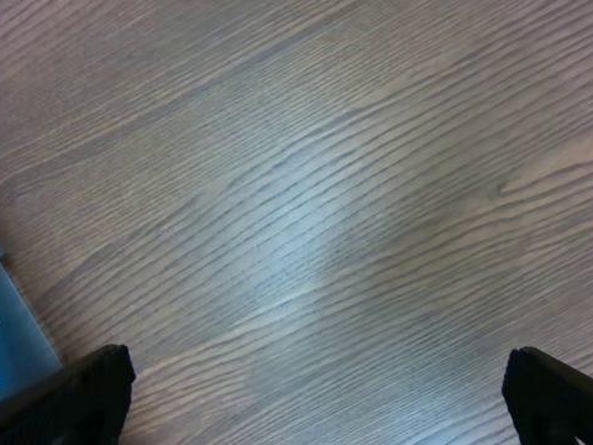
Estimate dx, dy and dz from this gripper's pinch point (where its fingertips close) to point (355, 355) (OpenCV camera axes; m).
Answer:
(0.048, 0.085, 0.264)

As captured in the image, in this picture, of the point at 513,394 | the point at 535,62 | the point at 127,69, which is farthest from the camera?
the point at 127,69

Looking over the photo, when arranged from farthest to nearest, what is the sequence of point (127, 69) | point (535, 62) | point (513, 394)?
point (127, 69) → point (535, 62) → point (513, 394)

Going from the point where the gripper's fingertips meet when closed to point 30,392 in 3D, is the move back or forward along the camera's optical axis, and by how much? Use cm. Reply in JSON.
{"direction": "back", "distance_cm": 2.3}

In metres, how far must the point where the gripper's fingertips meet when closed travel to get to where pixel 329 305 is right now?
0.270

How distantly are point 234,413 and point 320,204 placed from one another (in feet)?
0.685

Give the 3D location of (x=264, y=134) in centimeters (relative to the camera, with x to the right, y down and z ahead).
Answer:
(-2.8, -8.0, 36.4)

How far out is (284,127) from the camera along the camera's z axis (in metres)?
0.362

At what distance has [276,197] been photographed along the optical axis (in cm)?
36.4

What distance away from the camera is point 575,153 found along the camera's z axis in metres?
0.333

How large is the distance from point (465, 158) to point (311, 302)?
0.186 m

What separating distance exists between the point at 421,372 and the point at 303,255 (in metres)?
0.149

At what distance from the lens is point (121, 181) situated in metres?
0.381

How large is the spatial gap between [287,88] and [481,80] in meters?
0.171

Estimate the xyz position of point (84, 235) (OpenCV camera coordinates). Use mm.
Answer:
(-199, 12, 387)

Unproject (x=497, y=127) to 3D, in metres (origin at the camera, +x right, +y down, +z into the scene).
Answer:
(0.176, -0.083, 0.340)

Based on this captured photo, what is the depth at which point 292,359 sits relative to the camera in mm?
366

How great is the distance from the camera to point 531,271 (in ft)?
1.112

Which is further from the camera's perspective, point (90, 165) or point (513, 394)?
point (90, 165)

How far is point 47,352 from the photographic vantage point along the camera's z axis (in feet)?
1.244

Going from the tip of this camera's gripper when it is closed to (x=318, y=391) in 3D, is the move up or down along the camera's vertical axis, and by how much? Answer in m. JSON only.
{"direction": "down", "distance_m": 0.119}

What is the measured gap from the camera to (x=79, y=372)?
0.078 meters

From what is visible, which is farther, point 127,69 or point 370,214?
point 127,69

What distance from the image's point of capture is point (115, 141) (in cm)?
38.1

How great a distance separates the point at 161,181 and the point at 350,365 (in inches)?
9.50

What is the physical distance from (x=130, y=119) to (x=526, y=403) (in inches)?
15.10

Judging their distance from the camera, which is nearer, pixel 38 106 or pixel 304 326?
pixel 304 326
